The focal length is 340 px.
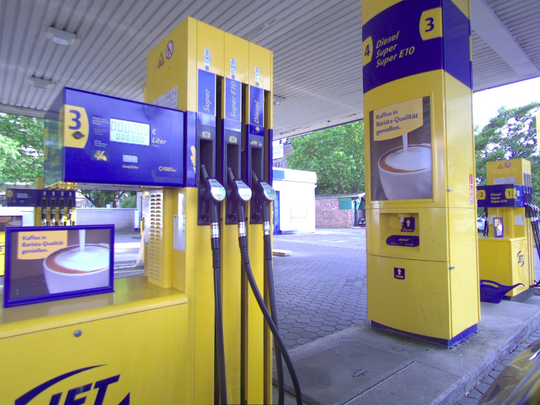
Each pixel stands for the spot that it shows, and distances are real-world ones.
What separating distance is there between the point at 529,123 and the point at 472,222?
26.5m

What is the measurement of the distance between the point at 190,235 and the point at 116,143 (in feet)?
64.3

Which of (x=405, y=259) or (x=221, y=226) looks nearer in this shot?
(x=405, y=259)

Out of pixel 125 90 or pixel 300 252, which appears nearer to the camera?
pixel 125 90

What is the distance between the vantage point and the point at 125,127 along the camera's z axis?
1.23 metres

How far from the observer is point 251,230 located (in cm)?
1071

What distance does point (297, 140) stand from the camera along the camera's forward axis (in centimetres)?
4189

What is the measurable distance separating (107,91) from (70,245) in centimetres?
767

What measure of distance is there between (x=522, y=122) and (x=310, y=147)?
778 inches

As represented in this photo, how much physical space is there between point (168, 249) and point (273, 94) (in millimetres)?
7581

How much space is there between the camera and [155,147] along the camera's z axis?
1527mm

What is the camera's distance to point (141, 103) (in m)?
1.27

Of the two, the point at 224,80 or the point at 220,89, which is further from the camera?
the point at 220,89

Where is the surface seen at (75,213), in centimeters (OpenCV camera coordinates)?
(-434, 23, 721)

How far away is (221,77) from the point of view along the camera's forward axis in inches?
56.9

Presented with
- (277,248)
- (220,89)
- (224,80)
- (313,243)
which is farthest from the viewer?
(313,243)

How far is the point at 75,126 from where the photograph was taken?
50.1 inches

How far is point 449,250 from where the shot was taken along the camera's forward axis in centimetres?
1497

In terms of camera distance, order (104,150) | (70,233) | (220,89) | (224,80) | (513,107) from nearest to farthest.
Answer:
(104,150) < (224,80) < (220,89) < (70,233) < (513,107)

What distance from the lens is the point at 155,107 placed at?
153 cm

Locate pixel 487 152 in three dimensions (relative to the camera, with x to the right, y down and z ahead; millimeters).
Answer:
(15463, -3458, 24875)

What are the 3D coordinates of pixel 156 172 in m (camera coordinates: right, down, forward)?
(-0.45, -0.11, 1.30)

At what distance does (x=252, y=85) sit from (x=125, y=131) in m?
0.68
